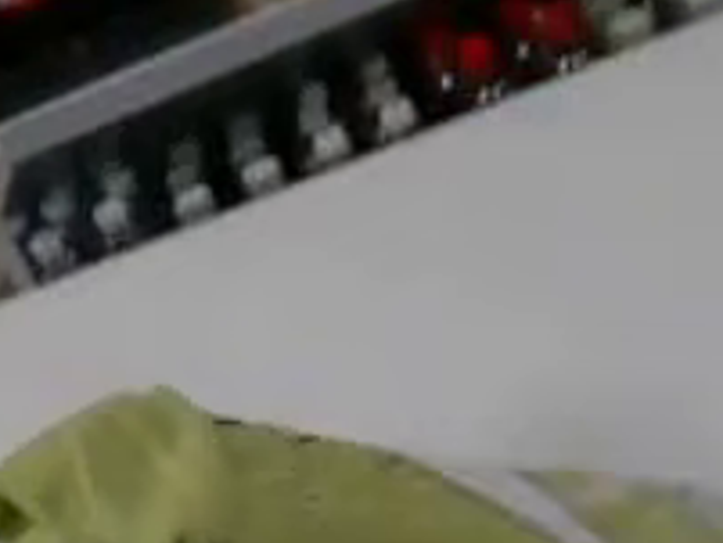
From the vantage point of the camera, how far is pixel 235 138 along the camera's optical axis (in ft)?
4.24

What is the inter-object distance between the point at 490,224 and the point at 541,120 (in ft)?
0.27

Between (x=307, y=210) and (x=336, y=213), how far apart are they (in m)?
0.02

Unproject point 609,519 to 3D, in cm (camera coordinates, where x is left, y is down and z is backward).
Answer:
(-6.5, 6.8, -34.6)

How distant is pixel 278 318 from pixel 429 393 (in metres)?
0.10

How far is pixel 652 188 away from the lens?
1.684 feet

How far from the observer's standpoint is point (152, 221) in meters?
1.22

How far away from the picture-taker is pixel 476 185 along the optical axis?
56.0 centimetres

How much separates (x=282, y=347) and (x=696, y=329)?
0.16 m

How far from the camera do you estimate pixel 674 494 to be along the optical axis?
36.1 cm

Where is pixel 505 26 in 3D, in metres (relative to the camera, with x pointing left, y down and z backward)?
(-0.129, -0.232, -1.187)

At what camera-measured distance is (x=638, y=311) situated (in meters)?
0.45

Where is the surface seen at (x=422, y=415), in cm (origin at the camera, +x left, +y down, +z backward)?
(-2.0, 5.2, -44.0)

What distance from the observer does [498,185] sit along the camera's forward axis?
555mm

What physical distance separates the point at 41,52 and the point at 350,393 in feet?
2.41

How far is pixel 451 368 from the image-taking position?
45.7cm

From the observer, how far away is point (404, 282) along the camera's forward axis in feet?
1.68

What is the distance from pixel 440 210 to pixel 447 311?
7.6 centimetres
